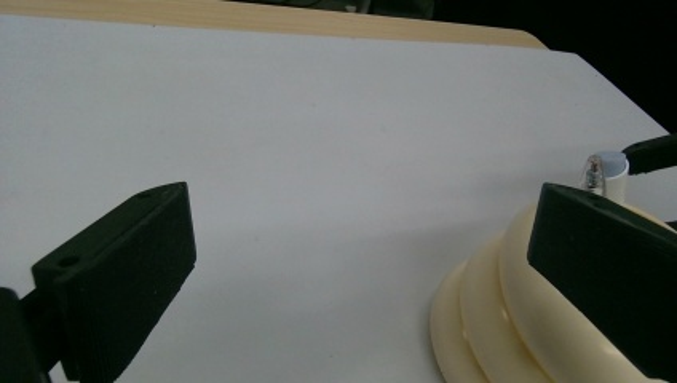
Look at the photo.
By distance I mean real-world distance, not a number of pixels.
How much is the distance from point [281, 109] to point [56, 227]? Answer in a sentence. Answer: The distance is about 6.6 in.
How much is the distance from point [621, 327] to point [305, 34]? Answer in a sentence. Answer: The distance is about 15.6 in.
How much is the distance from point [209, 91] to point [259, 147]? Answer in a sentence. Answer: The distance is about 2.7 in.
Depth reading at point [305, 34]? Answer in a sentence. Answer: It's 15.5 in away.
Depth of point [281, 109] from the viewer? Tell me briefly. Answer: 11.1 in or so.
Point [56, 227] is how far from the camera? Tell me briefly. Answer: 7.1 in from the camera.
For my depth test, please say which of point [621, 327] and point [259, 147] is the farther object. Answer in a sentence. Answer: It's point [259, 147].
